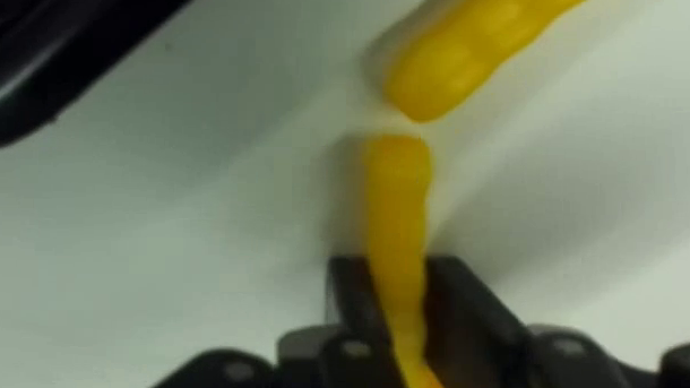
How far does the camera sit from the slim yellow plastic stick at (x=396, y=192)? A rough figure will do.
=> 16 cm.
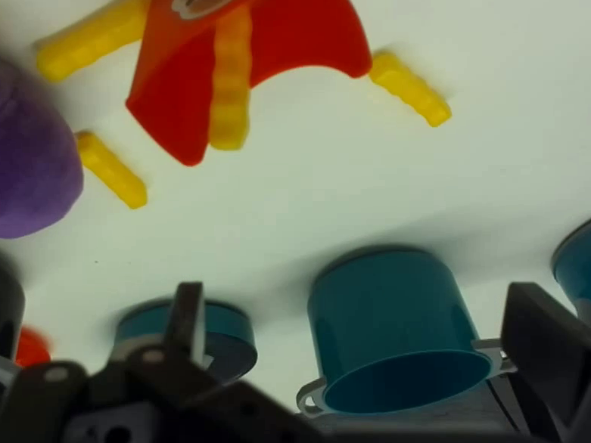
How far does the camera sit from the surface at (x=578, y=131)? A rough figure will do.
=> 33 cm.
